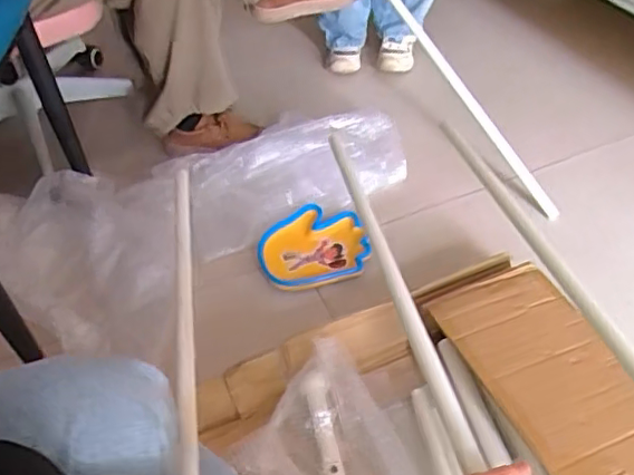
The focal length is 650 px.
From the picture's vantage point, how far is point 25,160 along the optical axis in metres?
1.346

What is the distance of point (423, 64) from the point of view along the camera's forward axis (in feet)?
4.794

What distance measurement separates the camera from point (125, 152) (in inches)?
52.49

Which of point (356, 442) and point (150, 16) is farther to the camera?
point (150, 16)

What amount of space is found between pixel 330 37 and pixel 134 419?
4.098 feet

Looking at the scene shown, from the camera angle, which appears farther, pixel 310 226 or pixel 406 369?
pixel 310 226

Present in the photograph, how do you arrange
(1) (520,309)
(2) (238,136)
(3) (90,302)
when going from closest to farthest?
(1) (520,309)
(3) (90,302)
(2) (238,136)

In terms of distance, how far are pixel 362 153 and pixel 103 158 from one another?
55.0 cm

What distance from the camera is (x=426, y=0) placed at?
55.45 inches

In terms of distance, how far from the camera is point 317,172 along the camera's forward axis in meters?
1.166

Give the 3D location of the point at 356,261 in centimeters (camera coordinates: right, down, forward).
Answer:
(6.3, 3.8, 102.6)

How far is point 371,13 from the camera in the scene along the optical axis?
1.487 meters

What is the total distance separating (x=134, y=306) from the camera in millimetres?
1001

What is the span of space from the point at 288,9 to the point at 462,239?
574 mm

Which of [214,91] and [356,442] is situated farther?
[214,91]

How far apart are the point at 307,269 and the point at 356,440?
0.343 metres

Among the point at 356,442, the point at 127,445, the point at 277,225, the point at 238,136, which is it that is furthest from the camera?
the point at 238,136

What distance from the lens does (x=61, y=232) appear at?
1.027 meters

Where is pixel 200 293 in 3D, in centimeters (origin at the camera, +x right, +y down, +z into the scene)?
(-18.7, 9.1, 104.0)

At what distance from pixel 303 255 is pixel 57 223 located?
393mm

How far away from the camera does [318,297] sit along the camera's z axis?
99.6 centimetres

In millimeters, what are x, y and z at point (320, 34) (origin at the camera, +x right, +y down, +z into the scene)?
(9, -453, 1448)

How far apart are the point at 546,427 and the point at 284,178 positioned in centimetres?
61.4
